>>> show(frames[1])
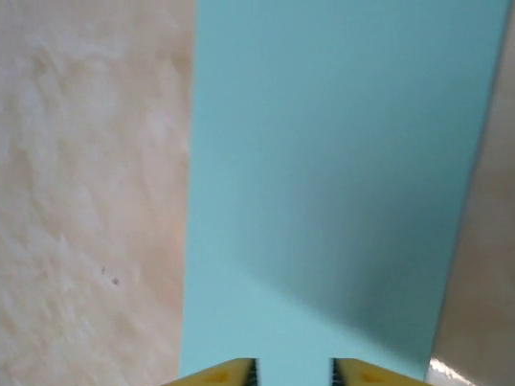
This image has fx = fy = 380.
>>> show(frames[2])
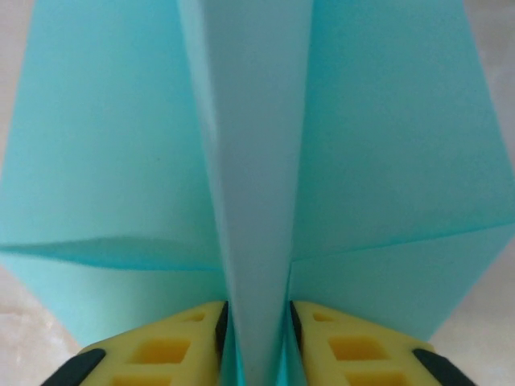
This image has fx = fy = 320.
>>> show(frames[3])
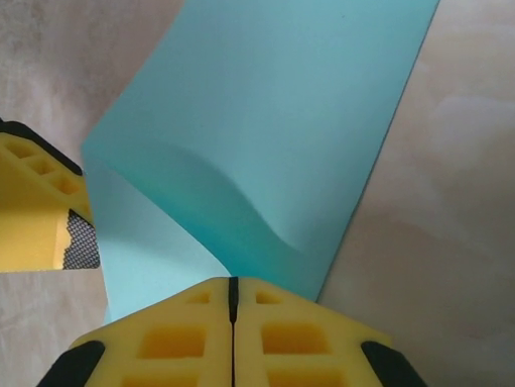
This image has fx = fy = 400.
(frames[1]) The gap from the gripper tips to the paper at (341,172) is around 5.7 centimeters.
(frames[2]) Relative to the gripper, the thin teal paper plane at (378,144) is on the right.
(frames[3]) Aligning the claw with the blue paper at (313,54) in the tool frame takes 2.1 centimeters right and 4.9 centimeters up.
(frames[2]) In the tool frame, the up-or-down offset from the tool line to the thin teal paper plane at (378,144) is 4.8 centimeters up.
